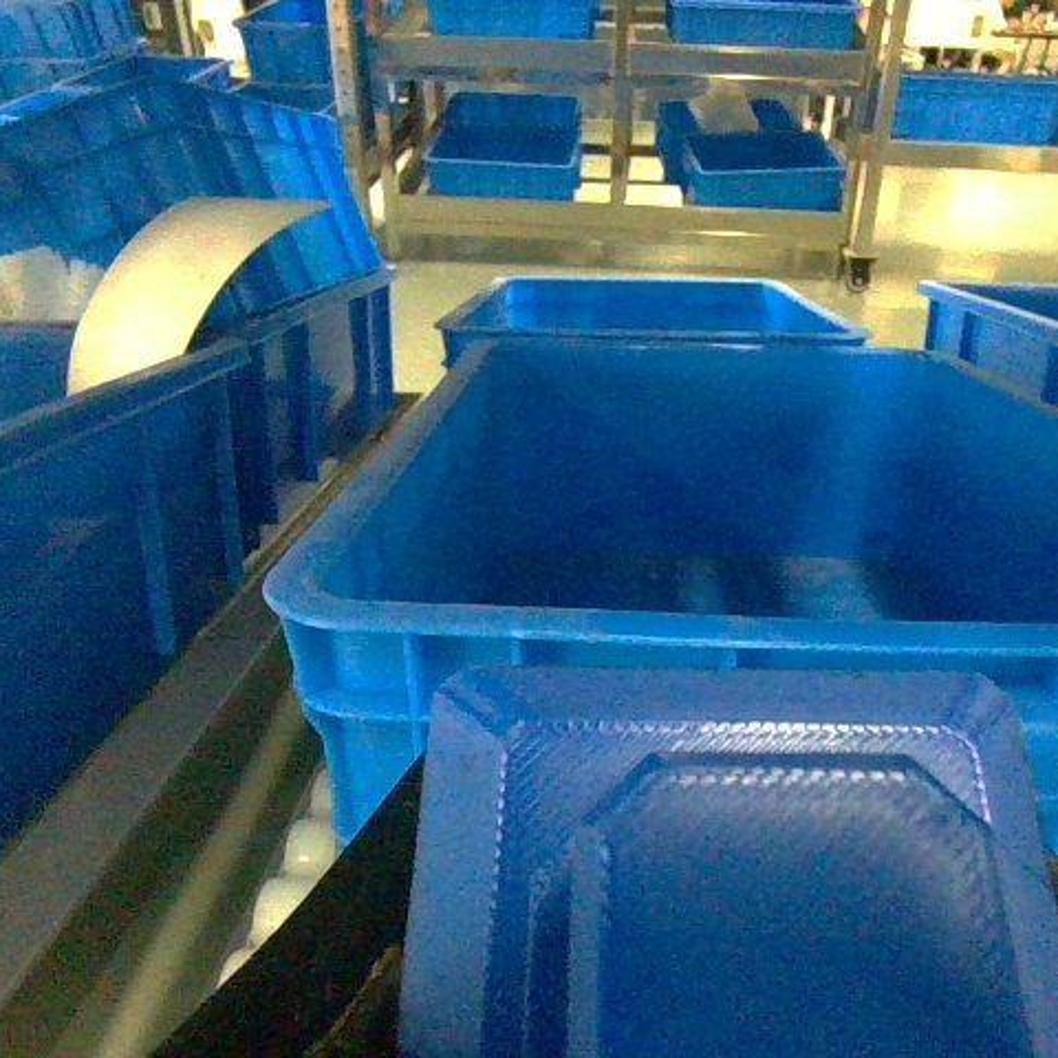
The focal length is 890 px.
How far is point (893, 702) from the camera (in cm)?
6.8
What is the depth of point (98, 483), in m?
0.423
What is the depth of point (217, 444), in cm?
55.6
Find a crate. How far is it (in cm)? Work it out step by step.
Location: (865, 799)
Edge pixels: (415, 862), (1043, 862)
Size in pixels = 1043 - 415 = 628 px
True size ~ 4.5 cm
Distance = focal length * true size / size in pixels = 890 * 4.5 / 628 = 6.4 cm
